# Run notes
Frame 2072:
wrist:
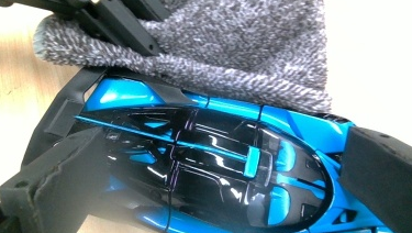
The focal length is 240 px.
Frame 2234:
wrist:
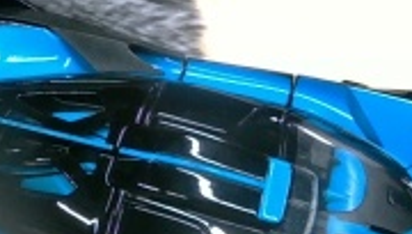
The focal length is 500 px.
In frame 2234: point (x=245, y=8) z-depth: 15.1 centimetres
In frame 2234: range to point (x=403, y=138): 10.2 centimetres
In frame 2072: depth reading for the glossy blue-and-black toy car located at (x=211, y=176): 8.5 centimetres
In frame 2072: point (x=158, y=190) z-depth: 8.7 centimetres
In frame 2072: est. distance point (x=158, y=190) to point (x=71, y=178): 3.1 centimetres
